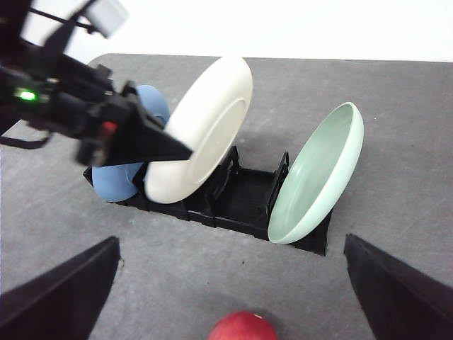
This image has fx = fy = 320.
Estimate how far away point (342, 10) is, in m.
0.654
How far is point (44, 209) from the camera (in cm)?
61.6
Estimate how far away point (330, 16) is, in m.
0.672
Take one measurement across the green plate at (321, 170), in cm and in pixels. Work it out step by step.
Real span ≈ 17.1 cm
Edge pixels: (281, 242), (356, 108)
Span in pixels = √((356 − 281)² + (242 − 108)²) = 154 px
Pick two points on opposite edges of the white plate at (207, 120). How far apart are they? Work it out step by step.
Real span ≈ 19.5 cm
Edge pixels: (161, 202), (240, 57)
Span in pixels = √((240 − 161)² + (202 − 57)²) = 165 px
